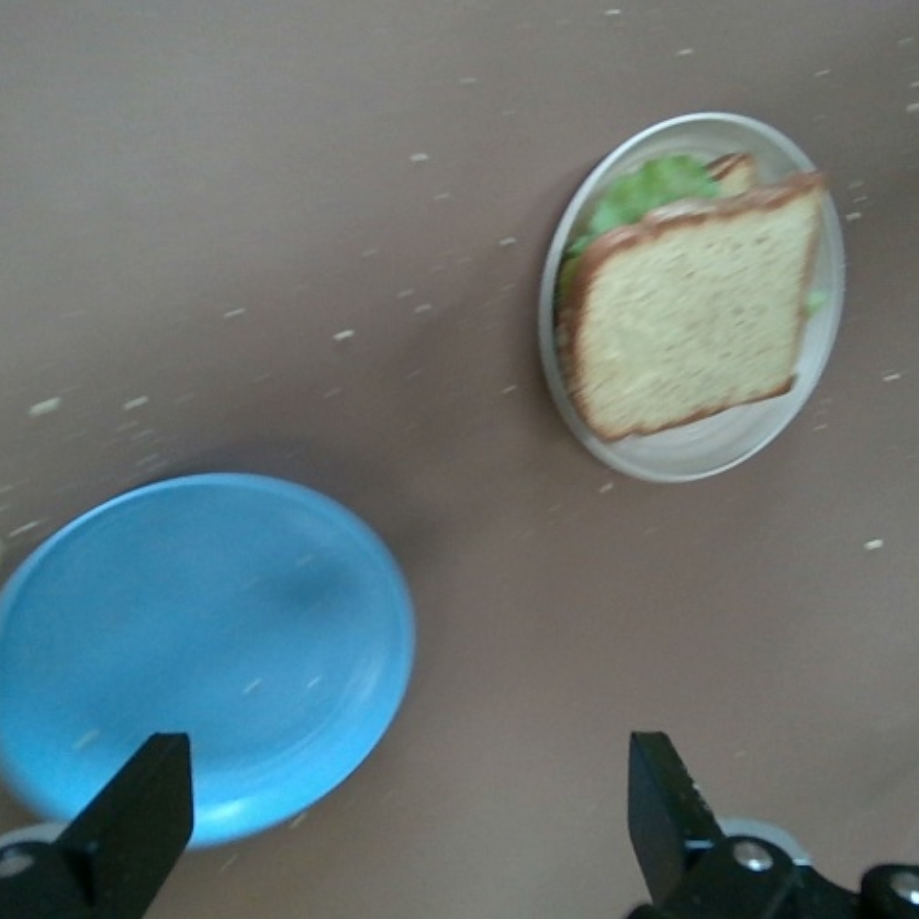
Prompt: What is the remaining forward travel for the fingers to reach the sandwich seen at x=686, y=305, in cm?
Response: 21.2

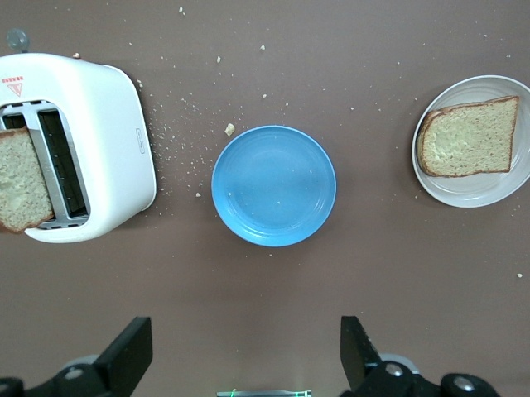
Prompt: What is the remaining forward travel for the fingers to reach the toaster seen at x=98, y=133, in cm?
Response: 22.3

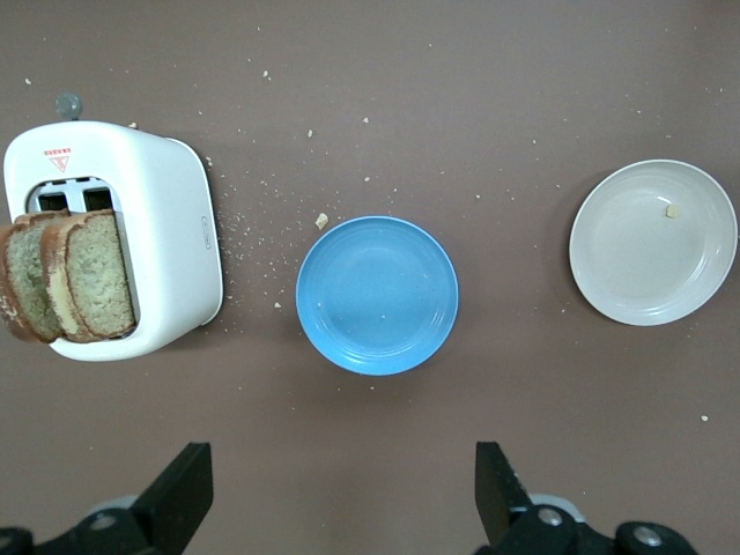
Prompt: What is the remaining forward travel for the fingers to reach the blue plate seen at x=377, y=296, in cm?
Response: 40.4

